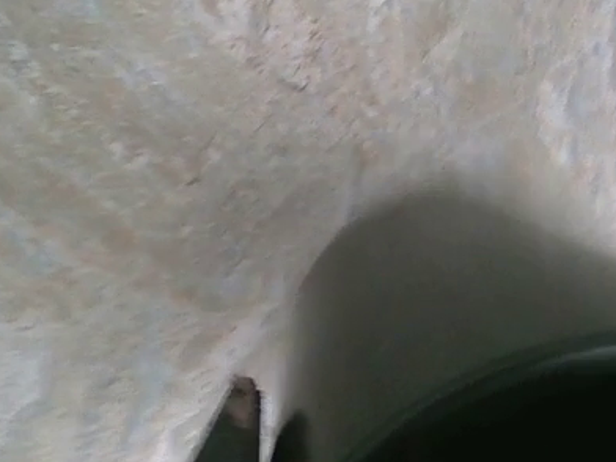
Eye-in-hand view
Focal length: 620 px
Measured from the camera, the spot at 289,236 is 15.6 cm away.
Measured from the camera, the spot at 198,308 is 15.6 cm away.
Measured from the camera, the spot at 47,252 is 15.2 cm away.
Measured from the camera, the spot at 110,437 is 15.7 cm away.
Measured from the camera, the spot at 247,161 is 15.4 cm away.
